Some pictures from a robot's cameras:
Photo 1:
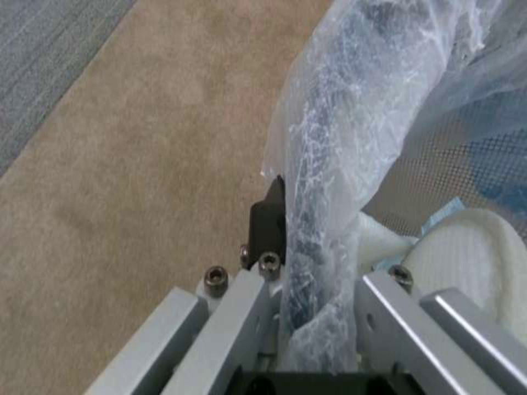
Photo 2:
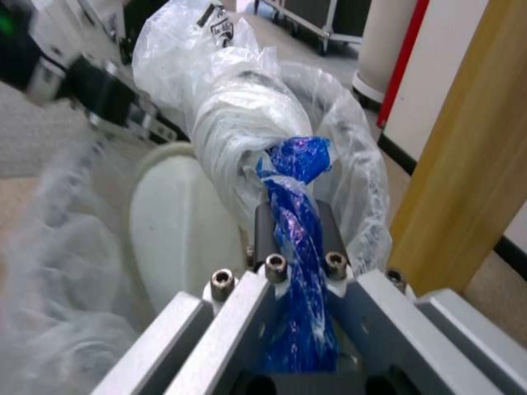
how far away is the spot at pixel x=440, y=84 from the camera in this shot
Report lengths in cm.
93.1 centimetres.
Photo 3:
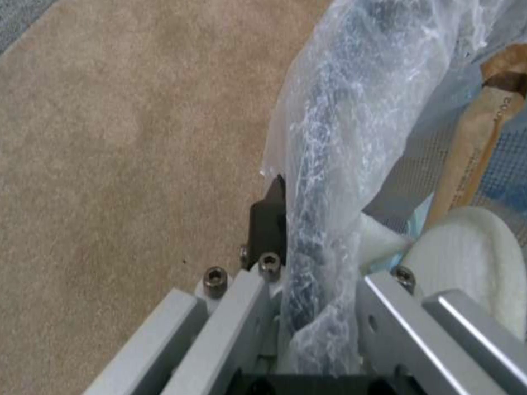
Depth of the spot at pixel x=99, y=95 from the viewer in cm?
45.5 centimetres.
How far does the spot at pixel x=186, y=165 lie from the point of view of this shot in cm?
44.7 centimetres.
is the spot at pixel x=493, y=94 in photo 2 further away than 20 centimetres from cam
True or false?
True.
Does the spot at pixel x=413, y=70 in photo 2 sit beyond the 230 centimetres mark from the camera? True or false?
False.
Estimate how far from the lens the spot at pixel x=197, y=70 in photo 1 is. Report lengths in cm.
60.0 centimetres.
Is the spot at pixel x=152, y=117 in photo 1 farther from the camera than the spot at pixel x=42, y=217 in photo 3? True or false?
True.
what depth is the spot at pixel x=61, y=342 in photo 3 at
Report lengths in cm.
32.1 centimetres.
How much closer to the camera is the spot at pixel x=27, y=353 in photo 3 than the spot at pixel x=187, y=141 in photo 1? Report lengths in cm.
21.0 centimetres.
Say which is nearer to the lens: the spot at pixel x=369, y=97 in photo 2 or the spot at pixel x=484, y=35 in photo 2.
The spot at pixel x=484, y=35 in photo 2.
